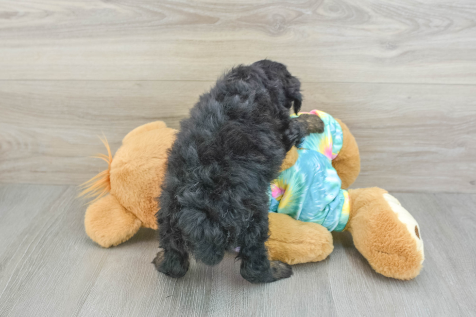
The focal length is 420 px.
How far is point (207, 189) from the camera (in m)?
0.446
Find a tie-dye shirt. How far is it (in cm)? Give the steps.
Pixel: (314, 181)
Edge pixels: (308, 221), (324, 112)
Size in the image = sqrt((324 - 308)^2 + (221 - 112)^2) = 110 px
Actual size ≈ 14.8 cm
Depth = focal length * actual size / size in the image = 420 * 14.8 / 110 = 56.5 cm
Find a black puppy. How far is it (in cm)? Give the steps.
Pixel: (230, 170)
Edge pixels: (181, 275), (269, 61)
Size in the image = sqrt((269 - 181)^2 + (275 - 61)^2) = 231 px
Actual size ≈ 25.8 cm
Depth = focal length * actual size / size in the image = 420 * 25.8 / 231 = 46.9 cm
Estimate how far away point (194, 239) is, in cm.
44.8
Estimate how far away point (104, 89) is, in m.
0.686
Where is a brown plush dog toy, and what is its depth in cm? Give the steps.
Pixel: (285, 230)
Edge pixels: (88, 181), (418, 227)
Size in the image = sqrt((418 - 88)^2 + (227 - 181)^2) = 333 px
Actual size ≈ 46.9 cm
Depth = focal length * actual size / size in the image = 420 * 46.9 / 333 = 59.2 cm
